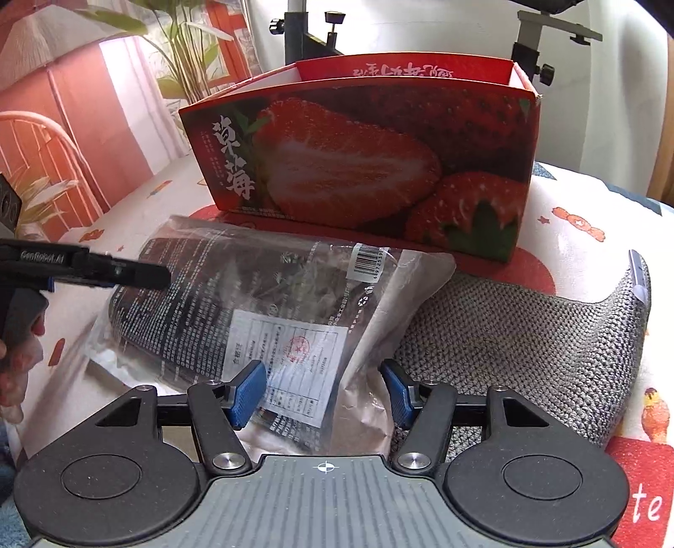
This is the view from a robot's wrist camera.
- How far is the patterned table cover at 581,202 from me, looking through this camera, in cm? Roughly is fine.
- About 24 cm.
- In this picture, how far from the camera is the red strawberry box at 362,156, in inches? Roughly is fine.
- Depth: 8 in.
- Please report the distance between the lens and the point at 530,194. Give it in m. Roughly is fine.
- 0.26 m from the camera.
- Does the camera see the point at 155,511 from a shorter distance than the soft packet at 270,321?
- Yep
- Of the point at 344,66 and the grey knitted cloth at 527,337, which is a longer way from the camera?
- the point at 344,66
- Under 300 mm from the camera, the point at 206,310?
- Yep
